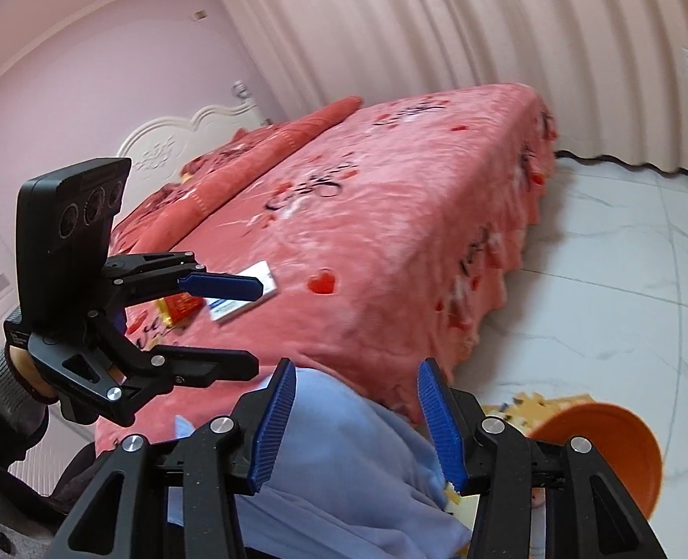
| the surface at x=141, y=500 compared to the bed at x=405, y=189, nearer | surface at x=141, y=500 |
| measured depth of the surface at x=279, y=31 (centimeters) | 175 |
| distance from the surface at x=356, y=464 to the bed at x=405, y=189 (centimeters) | 46 |
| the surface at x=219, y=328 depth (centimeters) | 45 |
